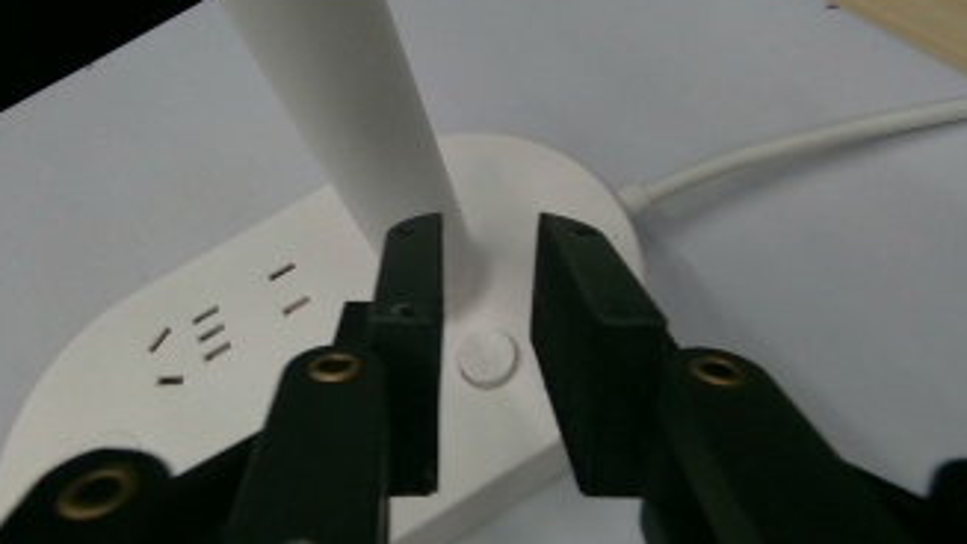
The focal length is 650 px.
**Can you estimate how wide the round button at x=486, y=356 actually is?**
roughly 1.4 centimetres

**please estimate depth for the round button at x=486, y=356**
roughly 15.4 centimetres

